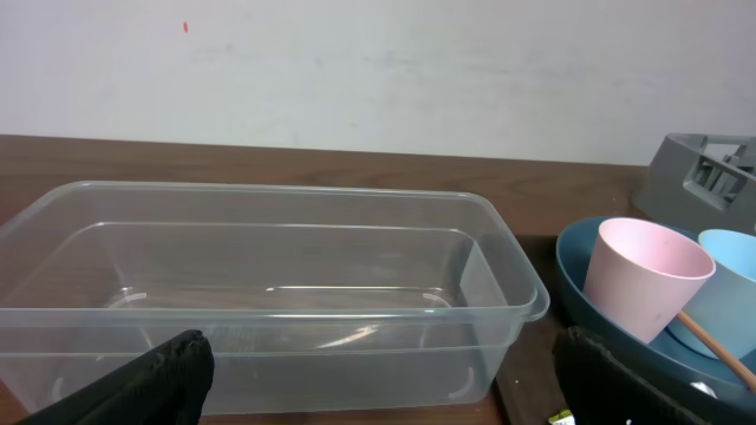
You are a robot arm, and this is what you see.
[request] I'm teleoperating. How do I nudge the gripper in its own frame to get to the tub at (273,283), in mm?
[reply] In gripper coordinates, the offset from the fingertips to the tub at (273,283) is 94 millimeters to the left, 131 millimeters down and 203 millimeters forward.
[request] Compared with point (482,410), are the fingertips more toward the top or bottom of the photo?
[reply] The fingertips are closer to the top edge than point (482,410).
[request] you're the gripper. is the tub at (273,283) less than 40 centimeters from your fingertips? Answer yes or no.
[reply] yes
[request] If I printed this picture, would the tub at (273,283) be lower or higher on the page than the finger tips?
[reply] The tub at (273,283) is higher in the picture.
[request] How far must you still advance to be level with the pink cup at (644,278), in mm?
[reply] The pink cup at (644,278): 144 millimeters.
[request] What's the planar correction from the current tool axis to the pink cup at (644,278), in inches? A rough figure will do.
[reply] It's 7 inches to the right and 3 inches down.
